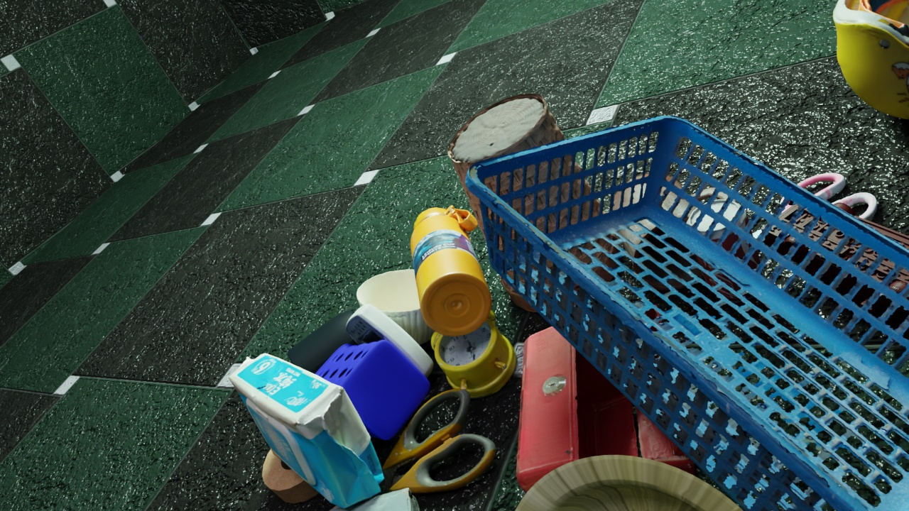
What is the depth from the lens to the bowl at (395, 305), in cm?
82.0
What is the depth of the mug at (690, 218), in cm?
69.8
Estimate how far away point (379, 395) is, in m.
0.673
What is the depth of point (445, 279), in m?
0.740
